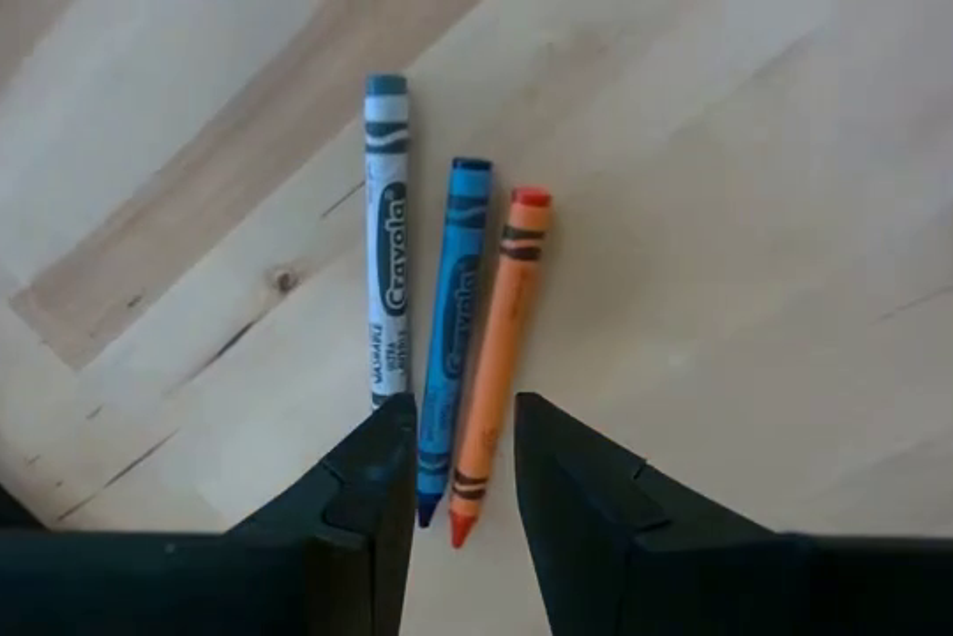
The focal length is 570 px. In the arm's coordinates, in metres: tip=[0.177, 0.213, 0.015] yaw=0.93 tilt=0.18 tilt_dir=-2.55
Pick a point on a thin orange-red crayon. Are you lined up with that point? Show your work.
Thin orange-red crayon: at (526, 227)
Going straight down, the gripper lands at: (478, 381)
Offset right in the picture: about 0.009 m
Offset up in the picture: about 0.035 m
Picture right, in the arm's axes = (cos(yaw), sin(yaw)) = (cos(0.93), sin(0.93)) = (0.598, 0.802)
Picture up, in the arm's axes = (-sin(yaw), cos(yaw)) = (-0.802, 0.598)
Move = offset right * picture right + offset up * picture up = 0.009 * (0.598, 0.802) + 0.035 * (-0.802, 0.598) = (-0.023, 0.028) m
New position = tip + move = (0.177, 0.213) + (-0.023, 0.028) = (0.154, 0.241) m
Length of the move = sqrt((-0.023)^2 + 0.028^2) = 0.036 m
Lined up (within 0.02 m)? 0.036 >= 0.02, so no
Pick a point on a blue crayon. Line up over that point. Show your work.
Blue crayon: at (472, 175)
Going straight down, the gripper lands at: (478, 381)
Offset right in the picture: about -0.002 m
Offset up in the picture: about 0.045 m
Picture right, in the arm's axes = (cos(yaw), sin(yaw)) = (cos(0.93), sin(0.93)) = (0.598, 0.802)
Picture up, in the arm's axes = (-sin(yaw), cos(yaw)) = (-0.802, 0.598)
Move = offset right * picture right + offset up * picture up = -0.002 * (0.598, 0.802) + 0.045 * (-0.802, 0.598) = (-0.037, 0.025) m
New position = tip + move = (0.177, 0.213) + (-0.037, 0.025) = (0.140, 0.238) m
Length of the move = sqrt((-0.037)^2 + 0.025^2) = 0.045 m
Lined up before the move (within 0.02 m)? 0.045 >= 0.02, so no
